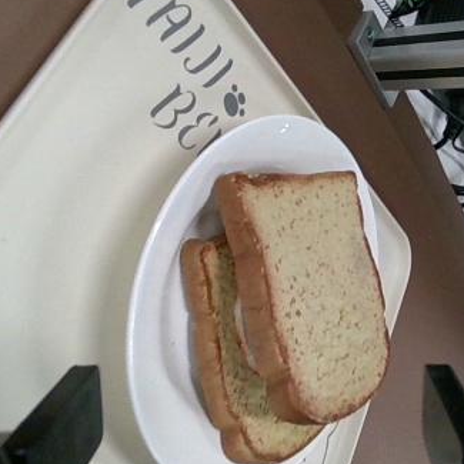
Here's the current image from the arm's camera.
Query: is it lined up with the plate at (154,349) within 4 cm or not
Result: No
Query: How far back from the lens is the plate at (154,349) (centimetres)?
Result: 29.4
